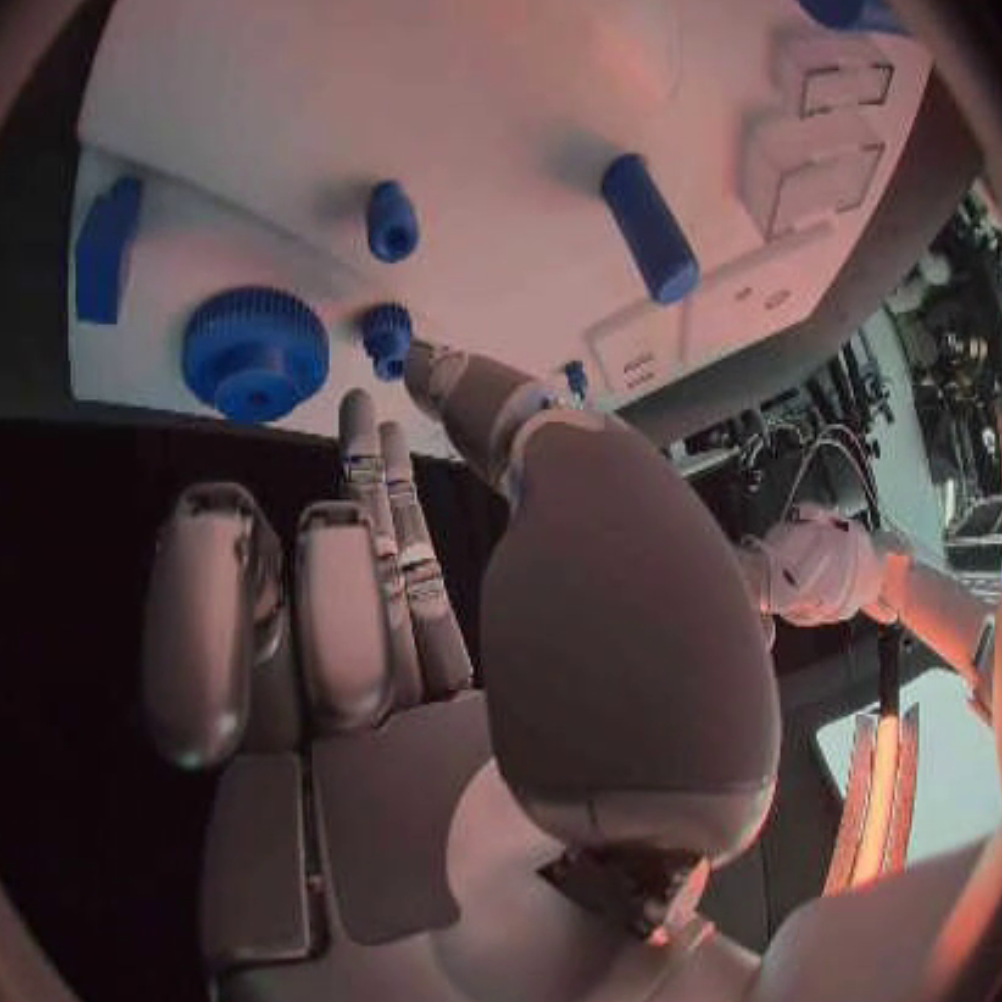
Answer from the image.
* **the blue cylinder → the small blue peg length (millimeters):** 70
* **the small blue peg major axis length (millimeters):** 18
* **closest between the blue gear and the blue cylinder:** blue cylinder
